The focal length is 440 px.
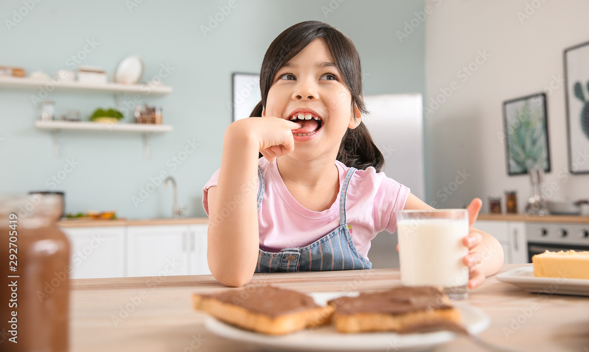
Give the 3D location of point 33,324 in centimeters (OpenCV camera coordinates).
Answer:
(-21, 12, 35)

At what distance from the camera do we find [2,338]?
1.14 ft

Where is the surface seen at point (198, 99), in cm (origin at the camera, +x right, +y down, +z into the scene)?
(-84, -67, 386)

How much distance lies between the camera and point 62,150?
11.6 feet

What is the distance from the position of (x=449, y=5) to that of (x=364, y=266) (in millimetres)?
3806

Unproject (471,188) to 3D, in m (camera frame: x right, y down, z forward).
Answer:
(1.61, 0.12, 4.03)

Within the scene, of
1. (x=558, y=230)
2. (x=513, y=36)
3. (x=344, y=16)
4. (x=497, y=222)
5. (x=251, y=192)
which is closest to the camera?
(x=251, y=192)

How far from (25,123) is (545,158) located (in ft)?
13.0

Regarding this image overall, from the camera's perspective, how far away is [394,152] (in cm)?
389

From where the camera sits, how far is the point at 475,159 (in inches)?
156

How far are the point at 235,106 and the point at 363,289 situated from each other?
11.1 ft

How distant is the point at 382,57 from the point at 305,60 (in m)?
3.41

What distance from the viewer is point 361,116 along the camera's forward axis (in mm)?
1520

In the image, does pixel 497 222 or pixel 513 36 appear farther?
pixel 513 36

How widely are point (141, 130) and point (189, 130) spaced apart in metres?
0.43

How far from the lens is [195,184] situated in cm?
383

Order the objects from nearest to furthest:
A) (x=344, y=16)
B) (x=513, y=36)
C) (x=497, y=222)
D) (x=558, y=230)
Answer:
1. (x=558, y=230)
2. (x=497, y=222)
3. (x=513, y=36)
4. (x=344, y=16)

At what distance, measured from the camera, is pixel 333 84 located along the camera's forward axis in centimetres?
122

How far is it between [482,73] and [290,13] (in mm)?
1815

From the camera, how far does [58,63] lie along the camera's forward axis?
3523mm

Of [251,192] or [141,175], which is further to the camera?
[141,175]

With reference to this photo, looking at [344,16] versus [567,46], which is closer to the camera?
[567,46]

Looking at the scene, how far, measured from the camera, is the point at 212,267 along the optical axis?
2.81 ft
